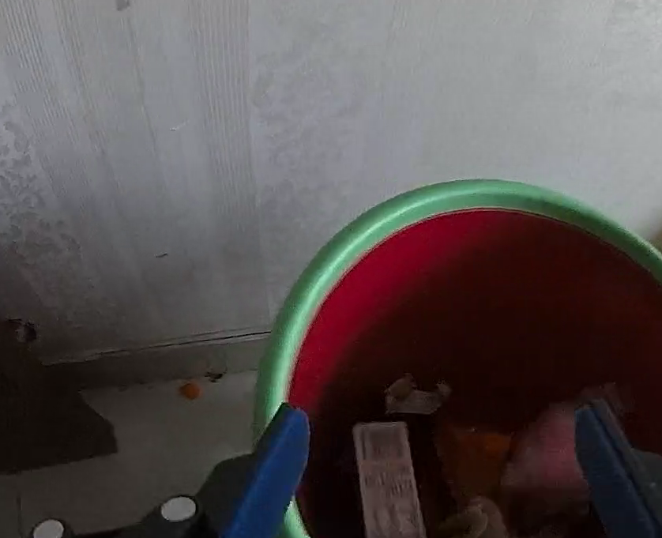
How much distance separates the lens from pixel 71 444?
0.534 m

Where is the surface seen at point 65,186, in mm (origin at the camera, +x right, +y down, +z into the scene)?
(-219, -67, 349)

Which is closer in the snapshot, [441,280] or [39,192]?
[441,280]

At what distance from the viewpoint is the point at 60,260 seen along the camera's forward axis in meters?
0.418

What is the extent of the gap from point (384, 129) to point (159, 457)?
18.88 inches

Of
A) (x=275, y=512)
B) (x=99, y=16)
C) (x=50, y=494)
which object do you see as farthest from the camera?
(x=50, y=494)

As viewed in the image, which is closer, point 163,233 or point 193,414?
point 163,233

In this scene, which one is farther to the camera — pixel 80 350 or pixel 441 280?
pixel 80 350

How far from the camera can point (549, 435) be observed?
0.826 feet

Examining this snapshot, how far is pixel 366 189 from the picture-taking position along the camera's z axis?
1.378 feet

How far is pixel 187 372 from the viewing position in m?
0.622

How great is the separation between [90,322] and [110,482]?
0.210 meters

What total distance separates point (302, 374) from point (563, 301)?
6.36 inches

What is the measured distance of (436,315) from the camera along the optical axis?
29.4 cm

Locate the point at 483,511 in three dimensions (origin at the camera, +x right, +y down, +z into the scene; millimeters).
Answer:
(86, 146, 254)

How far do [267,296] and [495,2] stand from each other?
14.73 inches

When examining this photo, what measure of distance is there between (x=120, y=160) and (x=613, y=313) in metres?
0.356

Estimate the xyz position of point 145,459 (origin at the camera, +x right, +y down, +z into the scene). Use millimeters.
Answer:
(-251, 236, 564)

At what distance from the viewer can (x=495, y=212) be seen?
233 mm

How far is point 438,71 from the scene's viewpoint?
323 millimetres

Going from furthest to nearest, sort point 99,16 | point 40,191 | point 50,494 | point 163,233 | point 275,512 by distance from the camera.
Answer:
point 50,494 > point 163,233 > point 40,191 > point 99,16 > point 275,512

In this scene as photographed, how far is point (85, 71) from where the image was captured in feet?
0.898

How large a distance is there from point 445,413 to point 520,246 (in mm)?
144
